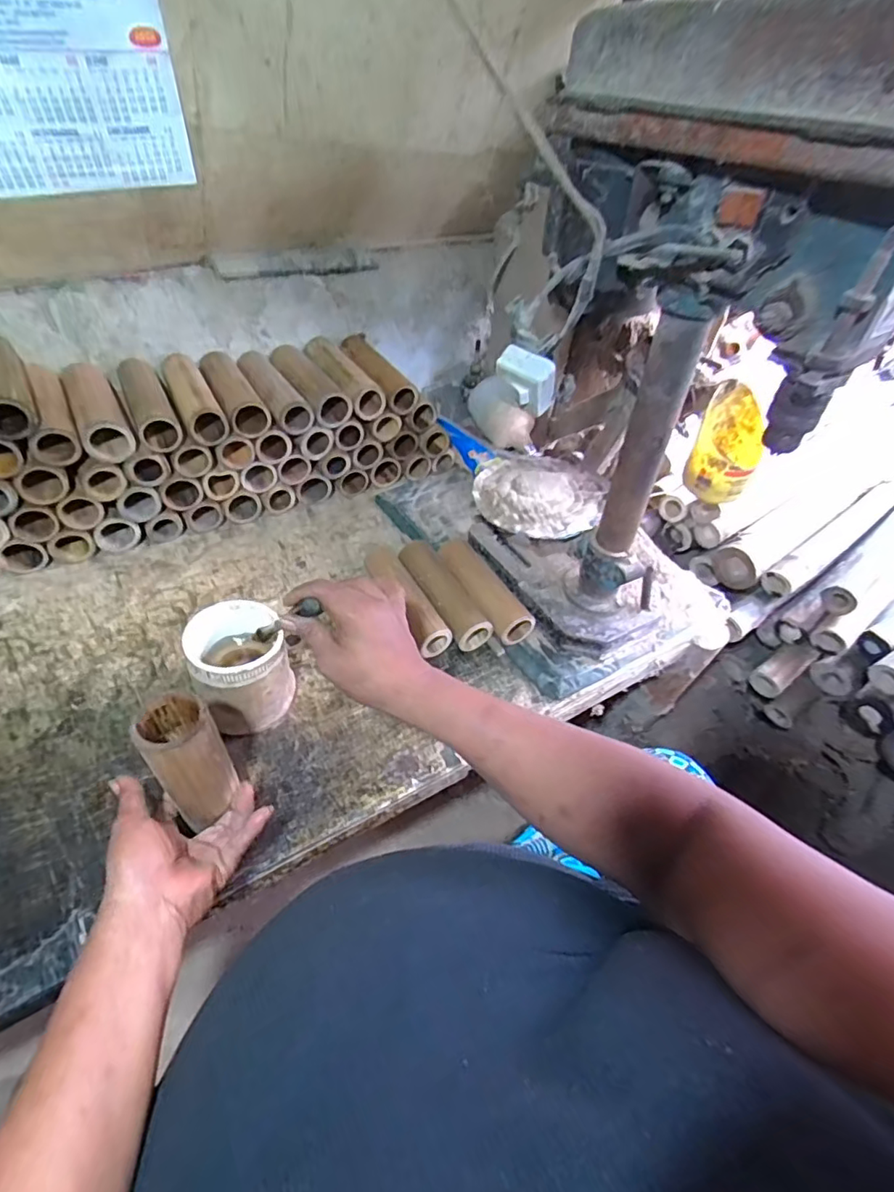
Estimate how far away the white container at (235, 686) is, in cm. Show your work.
Edge pixels: (219, 602), (257, 734)
Actual size ≈ 15.2 cm
Apparent size = sqrt((257 - 219)^2 + (734 - 602)^2) = 137 px
Focal length ≈ 550 px
Distance = focal length * actual size / apparent size = 550 * 15.2 / 137 = 61.0 cm
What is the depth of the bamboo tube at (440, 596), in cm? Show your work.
Edge pixels: (412, 542), (481, 646)
Actual size ≈ 17.1 cm
Apparent size = sqrt((481 - 412)^2 + (646 - 542)^2) = 125 px
Distance = focal length * actual size / apparent size = 550 * 17.1 / 125 = 75.2 cm
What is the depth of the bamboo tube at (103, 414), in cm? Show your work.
Edge pixels: (74, 365), (118, 464)
Actual size ≈ 14.5 cm
Apparent size = sqrt((118 - 74)^2 + (464 - 365)^2) = 108 px
Distance = focal length * actual size / apparent size = 550 * 14.5 / 108 = 73.8 cm
